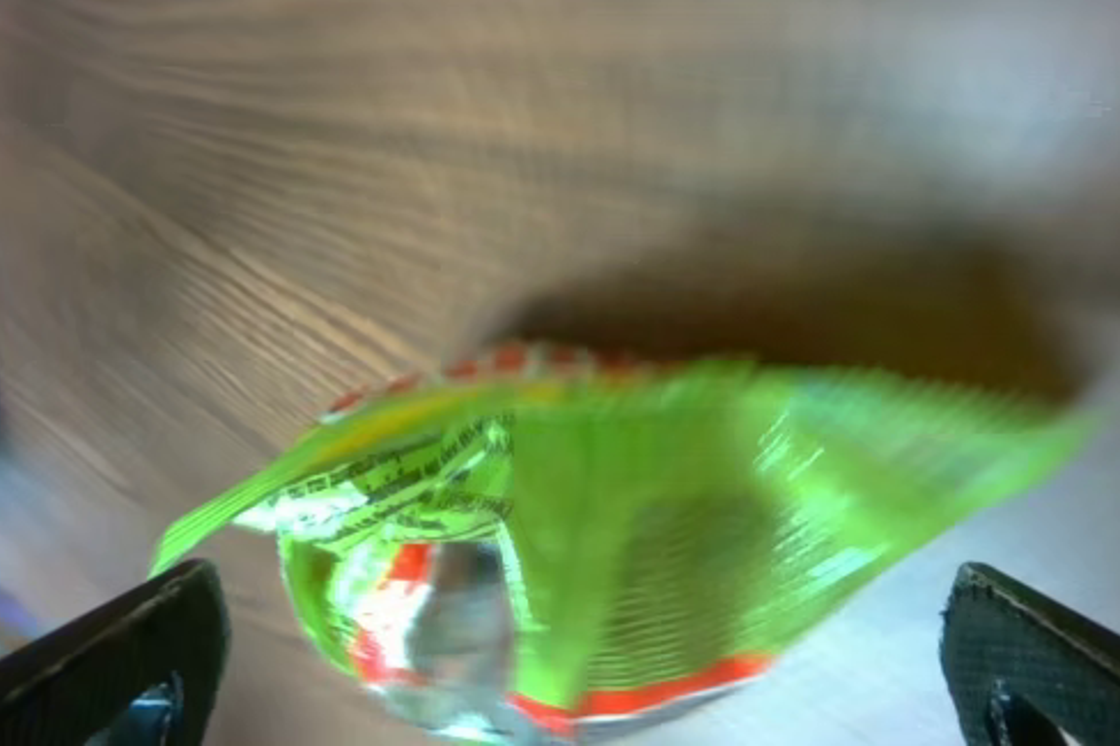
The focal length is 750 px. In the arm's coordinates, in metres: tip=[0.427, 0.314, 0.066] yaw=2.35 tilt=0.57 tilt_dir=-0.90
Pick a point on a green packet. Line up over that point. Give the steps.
Green packet: at (682, 501)
Spot straight below the gripper: (743, 426)
Offset right in the picture ≈ -0.006 m
Offset up in the picture ≈ -0.013 m
Picture right, in the arm's axes = (cos(yaw), sin(yaw)) = (cos(2.35), sin(2.35)) = (-0.703, 0.711)
Picture up, in the arm's axes = (-sin(yaw), cos(yaw)) = (-0.711, -0.703)
Move = offset right × picture right + offset up × picture up = -0.006 × (-0.703, 0.711) + (-0.013) × (-0.711, -0.703) = (0.013, 0.005) m
New position = tip + move = (0.427, 0.314) + (0.013, 0.005) = (0.440, 0.319) m
Distance to move = √(0.013² + 0.005²) = 0.014 m
Lined up before the move (within 0.02 m)? 0.014 < 0.02, so yes
